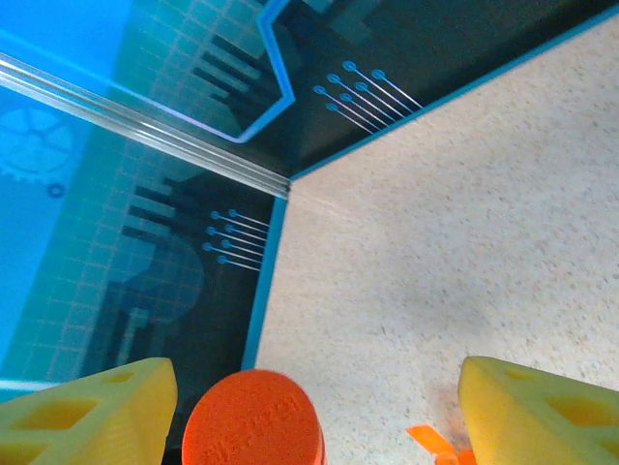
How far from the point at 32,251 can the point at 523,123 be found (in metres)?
0.767

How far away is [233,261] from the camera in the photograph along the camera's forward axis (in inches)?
33.52

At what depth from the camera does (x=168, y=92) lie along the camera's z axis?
2.221 feet

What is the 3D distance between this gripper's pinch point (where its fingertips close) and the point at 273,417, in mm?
60

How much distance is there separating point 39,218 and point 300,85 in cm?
50.9

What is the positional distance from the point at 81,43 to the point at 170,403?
69.3 cm

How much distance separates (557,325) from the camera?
33.0cm

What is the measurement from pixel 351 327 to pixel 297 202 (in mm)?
348

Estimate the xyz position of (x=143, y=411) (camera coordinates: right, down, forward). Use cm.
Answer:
(-3.4, 3.6, 7.7)

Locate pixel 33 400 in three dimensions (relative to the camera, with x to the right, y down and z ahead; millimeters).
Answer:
(-51, 30, 69)

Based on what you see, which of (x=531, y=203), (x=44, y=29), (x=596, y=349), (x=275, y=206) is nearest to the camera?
(x=596, y=349)

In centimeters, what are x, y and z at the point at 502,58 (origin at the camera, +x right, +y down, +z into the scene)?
(24.2, -22.4, 47.4)

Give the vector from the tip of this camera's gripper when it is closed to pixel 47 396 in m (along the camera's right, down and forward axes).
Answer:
(-0.051, -0.005, -0.023)

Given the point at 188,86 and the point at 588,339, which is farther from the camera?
the point at 188,86

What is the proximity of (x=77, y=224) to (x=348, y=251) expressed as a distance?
497 mm

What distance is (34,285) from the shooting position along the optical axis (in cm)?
63.9

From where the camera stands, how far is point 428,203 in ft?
1.638

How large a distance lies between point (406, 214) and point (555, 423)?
481mm

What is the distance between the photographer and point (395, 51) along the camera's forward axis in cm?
49.6

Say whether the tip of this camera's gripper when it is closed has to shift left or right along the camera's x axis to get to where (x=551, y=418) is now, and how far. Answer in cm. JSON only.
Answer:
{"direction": "right", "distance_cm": 3.9}

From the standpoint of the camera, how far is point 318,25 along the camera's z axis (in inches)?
18.89

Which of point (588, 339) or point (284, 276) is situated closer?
point (588, 339)

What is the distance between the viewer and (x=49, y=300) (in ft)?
2.124

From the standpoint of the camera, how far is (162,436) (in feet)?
0.281

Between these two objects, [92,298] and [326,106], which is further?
[92,298]

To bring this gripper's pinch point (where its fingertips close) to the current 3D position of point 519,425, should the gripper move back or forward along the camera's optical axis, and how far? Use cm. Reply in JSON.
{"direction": "back", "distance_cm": 2.5}

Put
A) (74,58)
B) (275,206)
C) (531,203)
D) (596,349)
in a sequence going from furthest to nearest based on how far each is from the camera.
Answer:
(275,206) > (74,58) > (531,203) > (596,349)
